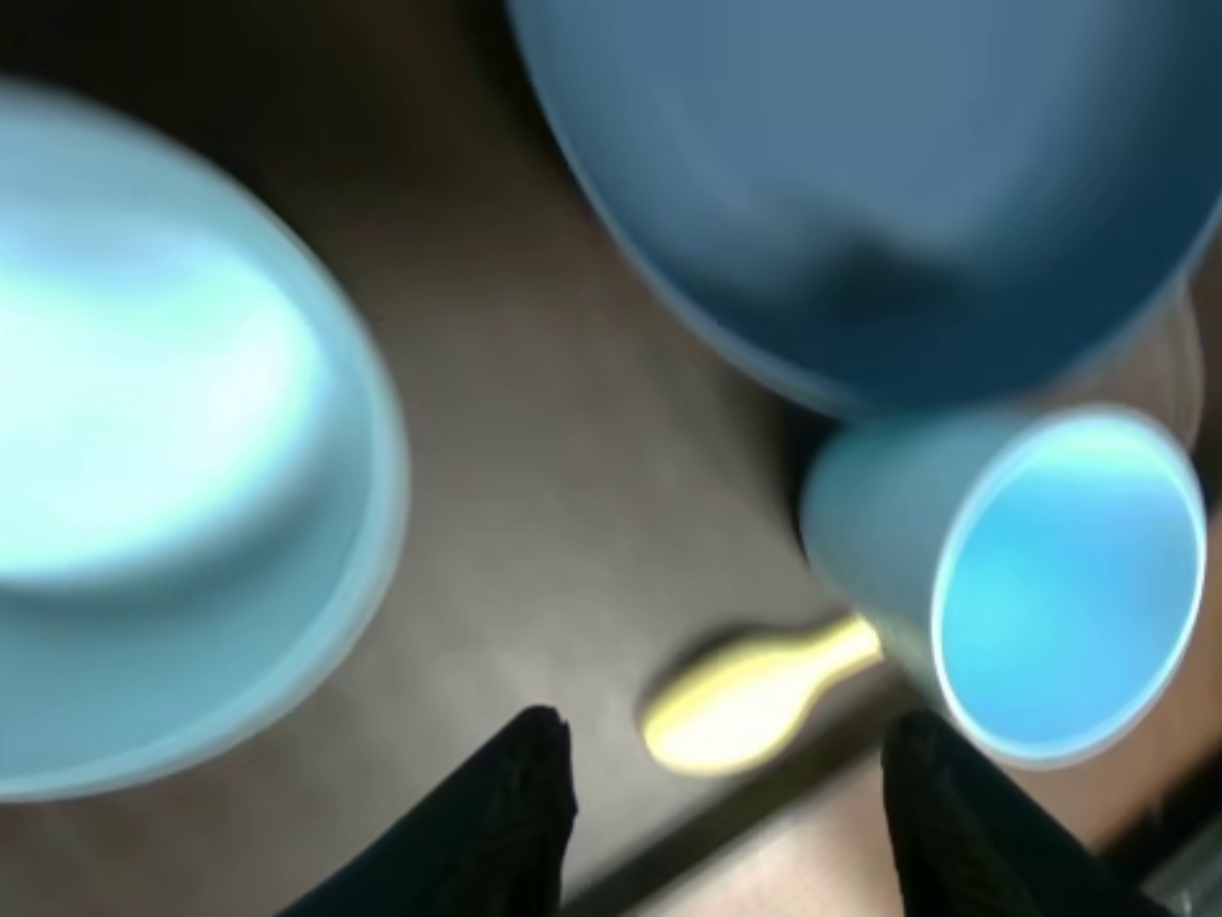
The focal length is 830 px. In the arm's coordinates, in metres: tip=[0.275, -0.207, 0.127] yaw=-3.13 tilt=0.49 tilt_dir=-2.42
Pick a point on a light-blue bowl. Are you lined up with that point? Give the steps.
Light-blue bowl: pixel (148, 556)
Spot straight below the gripper: (532, 517)
Gap right in the picture ≈ -0.087 m
Gap up in the picture ≈ -0.003 m
Picture right, in the arm's axes = (cos(yaw), sin(yaw)) = (cos(-3.13), sin(-3.13)) = (-1.000, -0.012)
Picture up, in the arm's axes = (-sin(yaw), cos(yaw)) = (0.012, -1.000)
Move = gap right × picture right + gap up × picture up = -0.087 × (-1.000, -0.012) + (-0.003) × (0.012, -1.000) = (0.087, 0.004) m
Goal = tip + move = (0.275, -0.207) + (0.087, 0.004) = (0.362, -0.203) m
Distance to move = √(0.087² + 0.004²) = 0.087 m
Lined up (within 0.02 m)? 0.087 ≥ 0.02, so no
